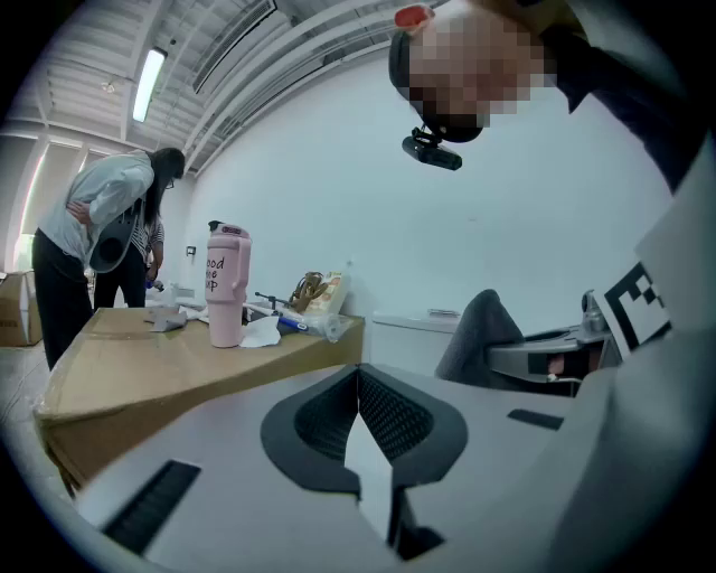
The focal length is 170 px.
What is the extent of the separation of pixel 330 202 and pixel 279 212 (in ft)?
1.284

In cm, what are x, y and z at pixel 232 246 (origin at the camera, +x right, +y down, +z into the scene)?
(-25.1, -7.5, 28.9)

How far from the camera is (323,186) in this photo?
2.614 feet

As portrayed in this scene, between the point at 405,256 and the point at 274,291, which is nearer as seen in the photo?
the point at 405,256

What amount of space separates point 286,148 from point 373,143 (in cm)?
73.4

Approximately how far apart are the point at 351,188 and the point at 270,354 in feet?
2.420

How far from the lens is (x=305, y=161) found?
0.878 metres

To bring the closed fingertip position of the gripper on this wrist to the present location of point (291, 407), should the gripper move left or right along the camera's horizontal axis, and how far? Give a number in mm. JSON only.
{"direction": "left", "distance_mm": 37}

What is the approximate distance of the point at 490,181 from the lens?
482mm

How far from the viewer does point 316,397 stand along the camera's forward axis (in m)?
0.070

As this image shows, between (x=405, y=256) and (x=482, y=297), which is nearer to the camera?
(x=482, y=297)

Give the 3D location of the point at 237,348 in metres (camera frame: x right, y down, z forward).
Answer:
(-0.253, 0.136, 0.300)

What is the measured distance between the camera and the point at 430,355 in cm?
36.6

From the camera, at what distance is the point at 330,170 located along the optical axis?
78.7 cm

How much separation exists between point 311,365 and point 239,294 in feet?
0.744

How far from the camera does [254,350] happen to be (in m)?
0.302

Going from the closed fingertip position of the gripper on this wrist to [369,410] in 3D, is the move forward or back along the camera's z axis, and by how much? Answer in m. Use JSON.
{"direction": "back", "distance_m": 0.021}

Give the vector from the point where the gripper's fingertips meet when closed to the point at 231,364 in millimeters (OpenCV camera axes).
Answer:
(-224, 83, 123)

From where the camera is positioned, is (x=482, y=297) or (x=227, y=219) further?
(x=227, y=219)

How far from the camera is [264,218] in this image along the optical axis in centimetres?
100.6

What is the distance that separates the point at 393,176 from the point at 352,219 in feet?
0.850

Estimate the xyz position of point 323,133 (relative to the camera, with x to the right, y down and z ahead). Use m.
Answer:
(-0.212, -0.947, 0.842)

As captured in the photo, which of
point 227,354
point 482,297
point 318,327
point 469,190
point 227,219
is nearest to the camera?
point 482,297

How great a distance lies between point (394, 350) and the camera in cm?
40.5

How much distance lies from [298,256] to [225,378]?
0.714 m

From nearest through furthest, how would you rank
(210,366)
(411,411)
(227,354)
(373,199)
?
(411,411), (210,366), (227,354), (373,199)

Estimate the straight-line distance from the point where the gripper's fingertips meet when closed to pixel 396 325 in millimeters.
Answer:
311
